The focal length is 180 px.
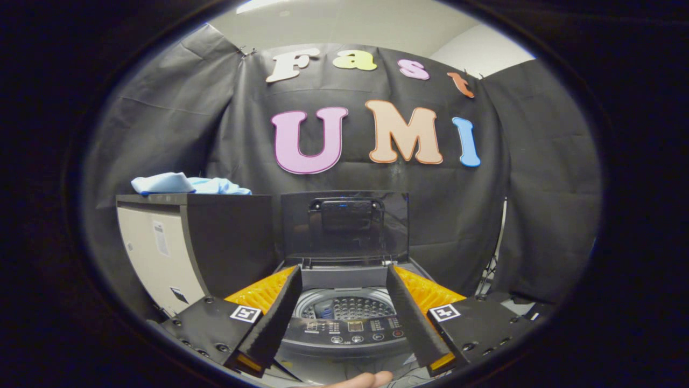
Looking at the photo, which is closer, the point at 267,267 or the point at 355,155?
the point at 267,267

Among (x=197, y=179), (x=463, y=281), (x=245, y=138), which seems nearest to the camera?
(x=197, y=179)

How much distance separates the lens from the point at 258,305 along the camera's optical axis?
0.073 m

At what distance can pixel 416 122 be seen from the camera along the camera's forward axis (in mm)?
628

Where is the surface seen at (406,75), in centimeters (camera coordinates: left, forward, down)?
(-29.3, 62.7, -72.8)

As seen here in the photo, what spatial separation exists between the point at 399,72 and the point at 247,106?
2.458 feet

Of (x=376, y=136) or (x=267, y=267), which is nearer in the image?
(x=267, y=267)

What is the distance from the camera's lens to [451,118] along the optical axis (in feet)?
2.128

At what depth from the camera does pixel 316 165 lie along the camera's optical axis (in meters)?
0.616

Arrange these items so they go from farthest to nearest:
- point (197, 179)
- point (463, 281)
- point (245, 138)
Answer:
point (463, 281) > point (245, 138) > point (197, 179)

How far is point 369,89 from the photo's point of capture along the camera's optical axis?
2.018 ft

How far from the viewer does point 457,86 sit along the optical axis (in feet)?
2.150

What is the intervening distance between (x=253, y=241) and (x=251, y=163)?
1.423 feet

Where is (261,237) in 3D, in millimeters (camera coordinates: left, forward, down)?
(191, 349, 91)

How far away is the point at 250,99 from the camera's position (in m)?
0.569

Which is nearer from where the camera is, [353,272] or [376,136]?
[353,272]

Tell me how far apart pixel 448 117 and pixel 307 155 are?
2.214 feet

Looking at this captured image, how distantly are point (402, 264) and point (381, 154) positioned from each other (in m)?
0.438

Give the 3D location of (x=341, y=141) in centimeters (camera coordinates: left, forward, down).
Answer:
(2.5, 61.6, -25.3)

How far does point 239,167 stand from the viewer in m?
0.591

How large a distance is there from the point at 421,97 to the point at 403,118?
0.648 feet

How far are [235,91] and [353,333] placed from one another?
1036 mm

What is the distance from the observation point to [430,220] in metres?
0.653
